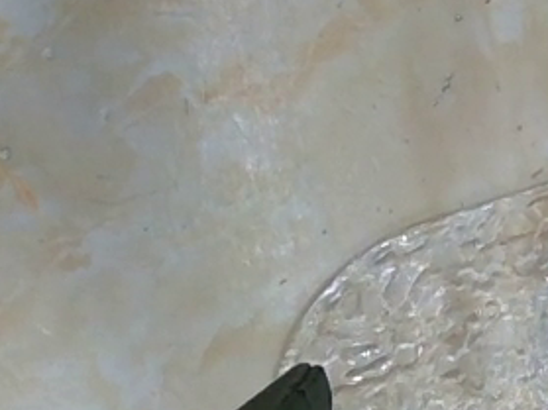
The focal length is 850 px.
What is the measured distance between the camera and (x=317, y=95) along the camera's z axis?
0.238 metres

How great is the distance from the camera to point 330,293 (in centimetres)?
25.2

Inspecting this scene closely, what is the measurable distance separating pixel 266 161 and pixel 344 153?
0.079ft

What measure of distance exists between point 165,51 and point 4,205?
0.051m

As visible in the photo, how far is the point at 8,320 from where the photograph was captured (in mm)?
216

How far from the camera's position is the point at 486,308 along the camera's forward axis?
0.914ft

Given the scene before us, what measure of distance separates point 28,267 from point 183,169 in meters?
0.043

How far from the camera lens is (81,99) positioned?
213mm

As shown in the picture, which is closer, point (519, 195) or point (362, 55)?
point (362, 55)

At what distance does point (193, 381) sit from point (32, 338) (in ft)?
0.142

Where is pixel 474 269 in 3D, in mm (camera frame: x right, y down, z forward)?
(66, 21, 274)

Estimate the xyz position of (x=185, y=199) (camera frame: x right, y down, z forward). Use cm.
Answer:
(-2.1, -0.1, 22.8)

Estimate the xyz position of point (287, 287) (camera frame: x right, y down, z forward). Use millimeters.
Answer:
(5, 24, 246)

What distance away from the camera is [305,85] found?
23.6 cm

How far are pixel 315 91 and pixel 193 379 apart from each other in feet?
0.279

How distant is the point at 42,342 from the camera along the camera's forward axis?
220mm

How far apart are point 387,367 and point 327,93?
0.088 meters

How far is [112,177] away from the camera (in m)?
0.220

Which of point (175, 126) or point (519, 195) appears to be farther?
point (519, 195)

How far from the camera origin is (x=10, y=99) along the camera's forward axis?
207 mm

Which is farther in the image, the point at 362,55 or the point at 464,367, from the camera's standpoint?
the point at 464,367
